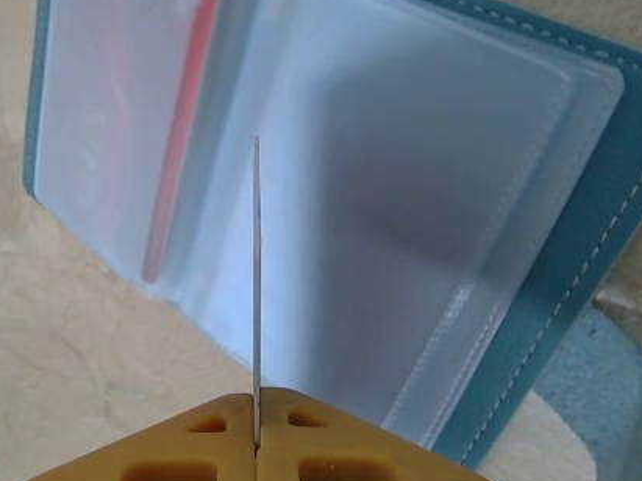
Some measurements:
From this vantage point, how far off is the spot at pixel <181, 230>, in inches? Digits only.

6.1

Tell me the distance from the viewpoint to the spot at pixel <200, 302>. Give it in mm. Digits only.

159

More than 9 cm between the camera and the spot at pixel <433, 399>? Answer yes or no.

yes

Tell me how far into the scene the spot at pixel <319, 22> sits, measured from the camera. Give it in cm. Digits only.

12.1

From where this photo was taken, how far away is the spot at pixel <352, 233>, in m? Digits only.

0.133

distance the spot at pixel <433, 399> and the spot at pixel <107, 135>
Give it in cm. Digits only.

10.6

